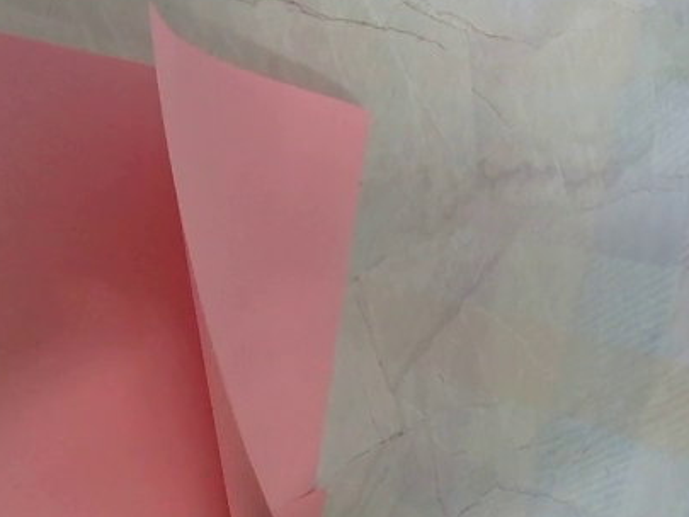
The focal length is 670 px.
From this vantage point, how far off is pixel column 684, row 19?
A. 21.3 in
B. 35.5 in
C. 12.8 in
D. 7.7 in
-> C.
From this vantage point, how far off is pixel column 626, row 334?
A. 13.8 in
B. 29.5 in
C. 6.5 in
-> A.
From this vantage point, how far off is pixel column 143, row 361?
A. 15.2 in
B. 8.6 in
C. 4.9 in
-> C.
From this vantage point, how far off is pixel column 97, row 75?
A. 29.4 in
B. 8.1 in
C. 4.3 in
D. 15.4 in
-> C.
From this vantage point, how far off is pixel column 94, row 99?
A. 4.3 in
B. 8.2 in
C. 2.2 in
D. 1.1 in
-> A.
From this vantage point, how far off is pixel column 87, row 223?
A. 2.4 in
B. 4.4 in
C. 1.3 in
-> B.
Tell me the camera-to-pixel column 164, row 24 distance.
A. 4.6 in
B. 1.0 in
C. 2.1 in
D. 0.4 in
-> A.
